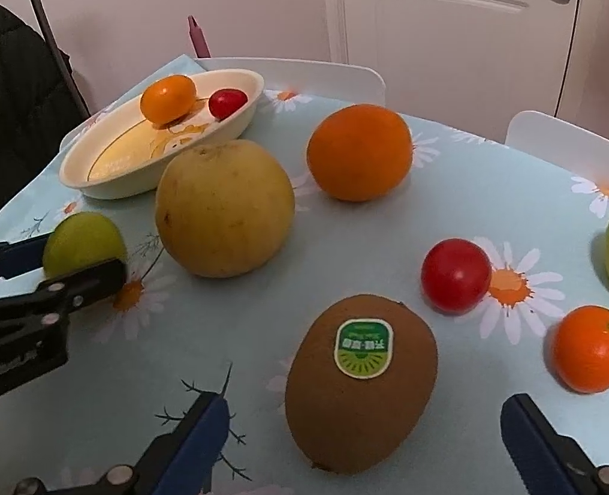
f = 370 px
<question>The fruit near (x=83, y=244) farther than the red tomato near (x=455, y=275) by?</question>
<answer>1 inch</answer>
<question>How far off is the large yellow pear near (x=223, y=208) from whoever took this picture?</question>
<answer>6 inches</answer>
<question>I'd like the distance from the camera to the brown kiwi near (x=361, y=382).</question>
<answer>4 inches</answer>
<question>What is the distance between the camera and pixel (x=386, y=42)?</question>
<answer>43 inches</answer>
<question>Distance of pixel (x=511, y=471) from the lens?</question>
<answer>4 inches</answer>
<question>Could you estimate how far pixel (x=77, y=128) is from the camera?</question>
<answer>13 inches</answer>
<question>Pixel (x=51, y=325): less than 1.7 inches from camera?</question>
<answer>Nope</answer>
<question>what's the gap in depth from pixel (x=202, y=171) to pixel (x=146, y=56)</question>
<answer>24 inches</answer>
